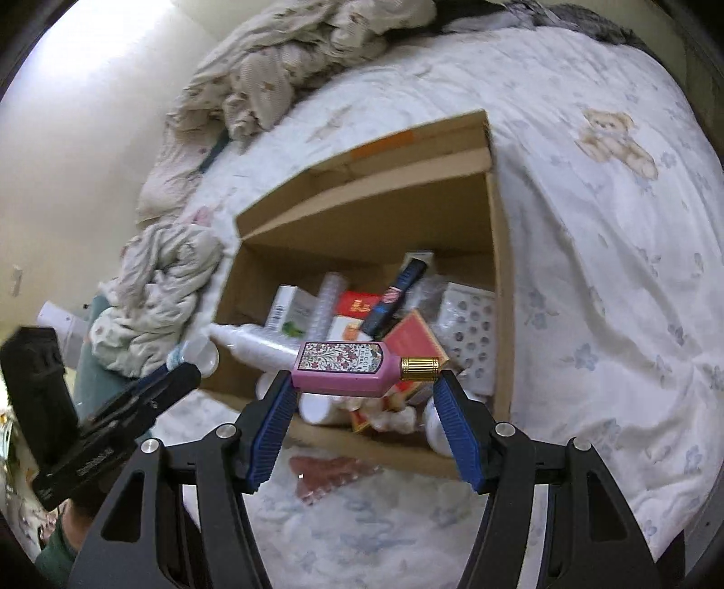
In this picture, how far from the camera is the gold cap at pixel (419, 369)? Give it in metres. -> 0.115 m.
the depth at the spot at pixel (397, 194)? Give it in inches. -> 7.7 in.
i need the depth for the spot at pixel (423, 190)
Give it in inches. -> 7.3 in.
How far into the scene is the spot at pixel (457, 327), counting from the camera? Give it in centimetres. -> 19.9 cm.
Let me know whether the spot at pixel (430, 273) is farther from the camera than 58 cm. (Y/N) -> N.
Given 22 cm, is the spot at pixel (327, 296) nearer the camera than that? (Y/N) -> N.
